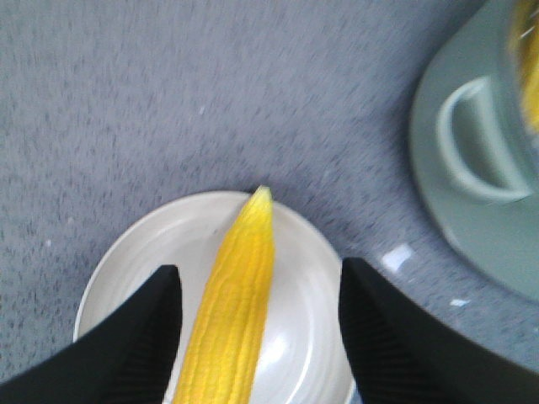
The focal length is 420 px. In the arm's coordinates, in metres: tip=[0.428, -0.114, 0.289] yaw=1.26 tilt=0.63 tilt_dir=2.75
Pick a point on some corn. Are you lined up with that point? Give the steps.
Corn: pixel (223, 348)
Spot straight below the gripper: (239, 289)
Offset right in the image ≈ -0.009 m
Offset up in the image ≈ -0.035 m
Image right, in the arm's axes = (cos(yaw), sin(yaw)) = (cos(1.26), sin(1.26)) = (0.306, 0.952)
Image up, in the arm's axes = (-sin(yaw), cos(yaw)) = (-0.952, 0.306)
Move = offset right × image right + offset up × image up = -0.009 × (0.306, 0.952) + (-0.035) × (-0.952, 0.306) = (0.031, -0.019) m
Goal = tip + move = (0.428, -0.114) + (0.031, -0.019) = (0.459, -0.133) m
Distance to move = √(0.031² + (-0.019)²) = 0.036 m
Lined up (within 0.02 m)? 0.036 ≥ 0.02, so no
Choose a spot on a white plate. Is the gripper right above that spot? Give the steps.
White plate: pixel (304, 368)
Spot straight below the gripper: (239, 289)
Offset right in the image ≈ 0.049 m
Offset up in the image ≈ -0.054 m
Image right, in the arm's axes = (cos(yaw), sin(yaw)) = (cos(1.26), sin(1.26)) = (0.306, 0.952)
Image up, in the arm's axes = (-sin(yaw), cos(yaw)) = (-0.952, 0.306)
Move = offset right × image right + offset up × image up = 0.049 × (0.306, 0.952) + (-0.054) × (-0.952, 0.306) = (0.066, 0.030) m
Goal = tip + move = (0.428, -0.114) + (0.066, 0.030) = (0.494, -0.084) m
Distance to move = √(0.066² + 0.030²) = 0.072 m
Lined up (within 0.02 m)? 0.072 ≥ 0.02, so no
